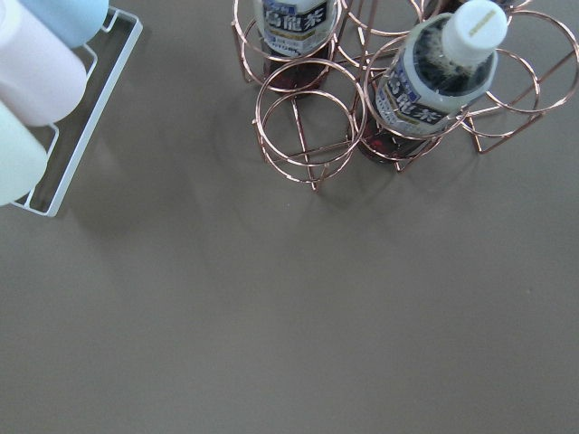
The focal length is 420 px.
1. What is the Euclidean distance between the point at 530,117 and the point at 510,410 in inches?
11.6 inches
2. Compare the depth of the point at 45,364 and the point at 23,135. Which is farther?
I'd go with the point at 45,364.
3. I'd like to know the distance between the point at 189,141 and the point at 45,364. (in inches)
My estimate is 10.4 inches.
4. How far is the point at 530,117 from me, looking through this camera in inches?
Estimated at 17.2 inches.
5. How far does the point at 189,141 lie from the point of view of this shot in inches?
That's 17.4 inches.
6. Taking depth into account, what's the distance between the point at 463,140 and the point at 23,135 in inches?
About 15.9 inches apart.
7. Camera distance of the point at 463,140 in inches?
The camera is 17.2 inches from the point at 463,140.
